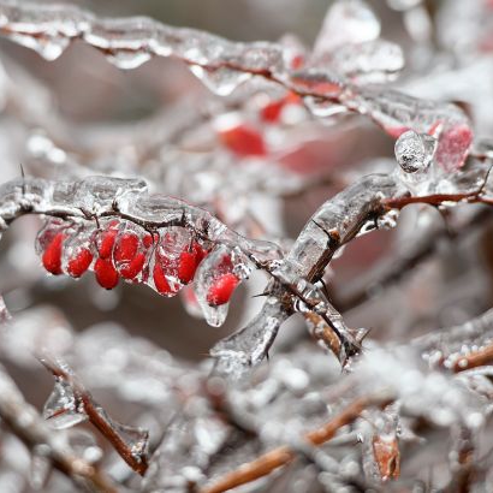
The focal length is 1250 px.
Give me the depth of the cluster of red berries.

301mm

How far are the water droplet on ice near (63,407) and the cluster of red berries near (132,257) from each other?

41mm

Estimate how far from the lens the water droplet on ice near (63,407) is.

307mm

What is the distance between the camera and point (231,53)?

334mm

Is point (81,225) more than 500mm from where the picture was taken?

No

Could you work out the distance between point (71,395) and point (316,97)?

101mm

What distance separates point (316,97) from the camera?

329mm

